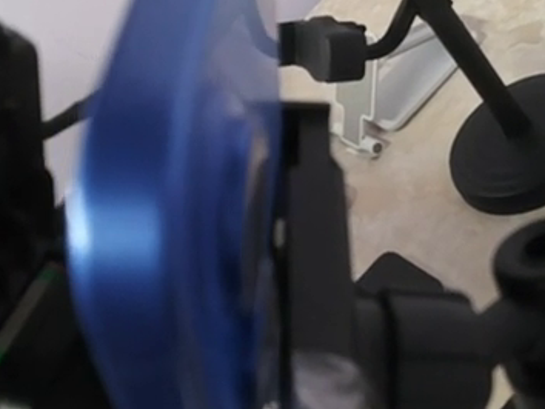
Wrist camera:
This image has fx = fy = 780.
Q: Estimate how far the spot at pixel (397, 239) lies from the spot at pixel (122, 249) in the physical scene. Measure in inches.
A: 19.6 inches
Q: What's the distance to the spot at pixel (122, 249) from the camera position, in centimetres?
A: 5.3 centimetres
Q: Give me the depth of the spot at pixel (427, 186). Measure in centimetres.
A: 55.7 centimetres
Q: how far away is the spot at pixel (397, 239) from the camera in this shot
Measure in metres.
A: 0.541 metres
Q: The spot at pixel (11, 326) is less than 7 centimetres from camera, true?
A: no
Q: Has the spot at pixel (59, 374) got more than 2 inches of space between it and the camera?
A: yes
